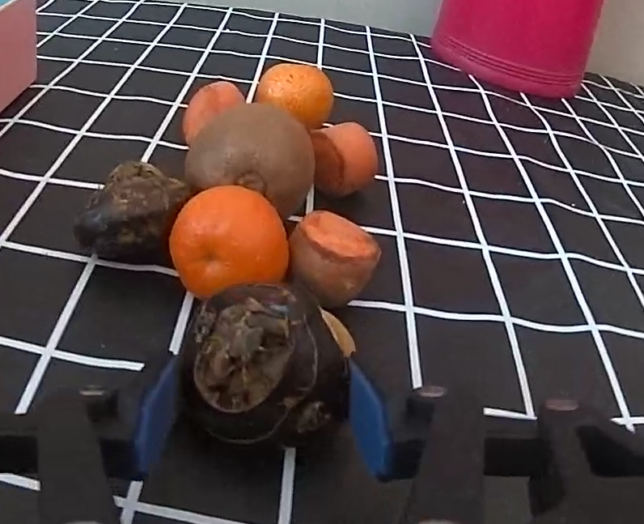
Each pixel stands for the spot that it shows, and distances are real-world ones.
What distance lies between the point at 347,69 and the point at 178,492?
1.078 feet

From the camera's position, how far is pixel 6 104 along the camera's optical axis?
0.29m

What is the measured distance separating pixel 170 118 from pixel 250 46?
0.14 metres

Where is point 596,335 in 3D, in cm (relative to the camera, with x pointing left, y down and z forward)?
(-11.0, 3.0, 22.3)

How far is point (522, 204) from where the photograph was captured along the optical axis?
0.29 meters

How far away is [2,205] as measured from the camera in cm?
22.5

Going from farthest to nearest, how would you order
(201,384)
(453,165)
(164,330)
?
(453,165) → (164,330) → (201,384)

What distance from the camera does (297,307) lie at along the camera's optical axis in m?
0.15

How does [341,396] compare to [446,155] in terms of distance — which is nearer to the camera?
[341,396]

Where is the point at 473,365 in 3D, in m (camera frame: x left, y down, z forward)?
(-0.052, 0.036, 0.201)

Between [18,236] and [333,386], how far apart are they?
143 millimetres

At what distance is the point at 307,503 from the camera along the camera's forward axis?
15.1cm

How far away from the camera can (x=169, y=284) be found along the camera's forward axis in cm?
20.7

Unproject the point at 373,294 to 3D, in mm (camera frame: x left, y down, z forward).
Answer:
(-19, 12, 223)

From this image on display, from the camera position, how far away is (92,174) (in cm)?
25.4

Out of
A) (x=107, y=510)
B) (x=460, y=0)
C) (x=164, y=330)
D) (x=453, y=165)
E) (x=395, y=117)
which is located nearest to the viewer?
(x=107, y=510)

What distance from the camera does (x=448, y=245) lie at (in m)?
0.26

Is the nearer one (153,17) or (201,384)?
(201,384)

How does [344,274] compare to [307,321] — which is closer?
[307,321]

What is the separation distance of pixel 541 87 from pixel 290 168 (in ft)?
0.98

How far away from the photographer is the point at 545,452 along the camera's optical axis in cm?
8.3

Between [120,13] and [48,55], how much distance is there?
0.10m

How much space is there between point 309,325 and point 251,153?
89mm
